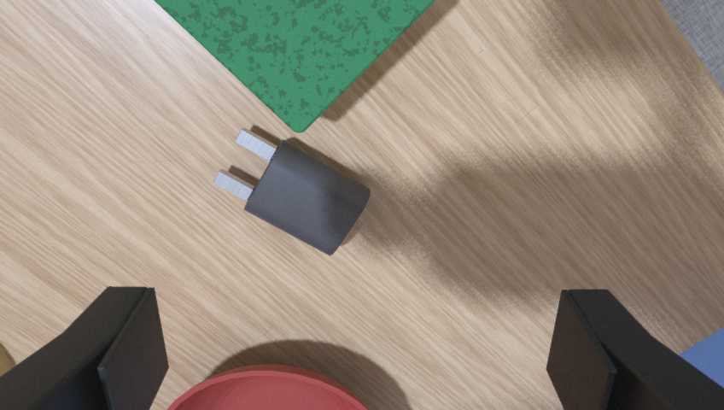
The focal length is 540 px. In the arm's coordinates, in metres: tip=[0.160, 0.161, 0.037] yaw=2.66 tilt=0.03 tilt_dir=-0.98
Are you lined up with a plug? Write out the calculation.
Plug: at (299, 193)
Where the gripper would land: (365, 153)
Gap right in the image ~ -0.028 m
Gap up in the image ~ -0.012 m
Image right, in the arm's axes = (cos(yaw), sin(yaw)) = (cos(2.66), sin(2.66)) = (-0.886, 0.463)
Image up, in the arm's axes = (-sin(yaw), cos(yaw)) = (-0.463, -0.886)
Move = gap right * image right + gap up * image up = -0.028 * (-0.886, 0.463) + (-0.012) * (-0.463, -0.886) = (0.030, -0.002) m
Goal = tip + move = (0.160, 0.161) + (0.030, -0.002) = (0.190, 0.159) m
Distance to move = sqrt(0.030**2 + (-0.002)**2) = 0.030 m
Lined up (within 0.02 m)? 0.030 >= 0.02, so no
